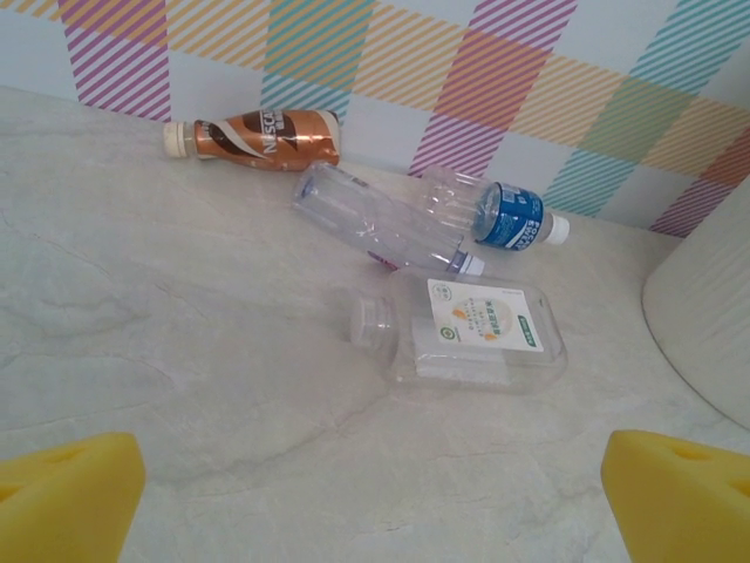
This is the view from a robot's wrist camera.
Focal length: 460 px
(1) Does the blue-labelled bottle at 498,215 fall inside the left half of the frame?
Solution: no
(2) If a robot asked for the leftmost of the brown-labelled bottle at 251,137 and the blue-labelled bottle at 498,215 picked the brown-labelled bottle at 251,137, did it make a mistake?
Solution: no
